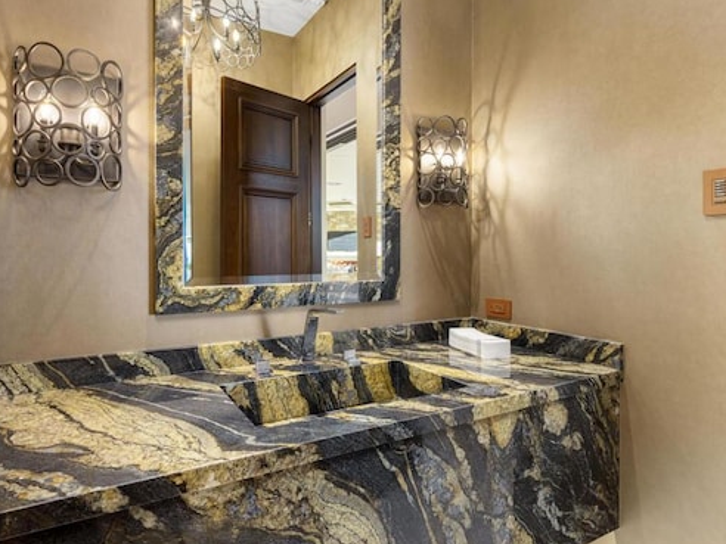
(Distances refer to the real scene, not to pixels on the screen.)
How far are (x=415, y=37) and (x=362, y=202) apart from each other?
729 millimetres

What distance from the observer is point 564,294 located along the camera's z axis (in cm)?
174

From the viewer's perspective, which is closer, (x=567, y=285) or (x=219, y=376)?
(x=219, y=376)

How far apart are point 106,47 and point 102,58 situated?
3cm

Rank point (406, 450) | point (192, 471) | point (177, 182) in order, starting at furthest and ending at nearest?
point (177, 182) > point (406, 450) > point (192, 471)

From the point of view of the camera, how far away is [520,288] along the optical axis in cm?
189

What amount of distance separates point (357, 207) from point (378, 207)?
88mm

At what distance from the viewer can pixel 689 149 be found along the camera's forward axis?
4.55 ft

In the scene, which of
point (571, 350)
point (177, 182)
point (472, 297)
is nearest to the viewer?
point (177, 182)

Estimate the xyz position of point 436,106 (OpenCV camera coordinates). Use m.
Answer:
(0.30, -0.70, 1.94)

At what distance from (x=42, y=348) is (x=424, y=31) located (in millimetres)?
1795

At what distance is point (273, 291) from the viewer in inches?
61.2

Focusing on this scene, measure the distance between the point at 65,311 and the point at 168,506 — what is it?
0.71 meters

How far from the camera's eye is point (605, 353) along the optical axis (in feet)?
5.27

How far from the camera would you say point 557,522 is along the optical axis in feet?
4.55

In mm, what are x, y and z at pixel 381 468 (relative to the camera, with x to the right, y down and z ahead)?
(37, 434, 1037)

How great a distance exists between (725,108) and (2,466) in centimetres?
188

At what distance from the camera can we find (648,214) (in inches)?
58.5

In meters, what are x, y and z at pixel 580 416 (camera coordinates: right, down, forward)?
(0.64, 0.43, 1.45)

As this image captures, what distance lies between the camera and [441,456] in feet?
3.71

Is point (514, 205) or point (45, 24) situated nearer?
point (45, 24)

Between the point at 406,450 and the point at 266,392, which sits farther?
the point at 266,392

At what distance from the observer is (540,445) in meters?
1.34
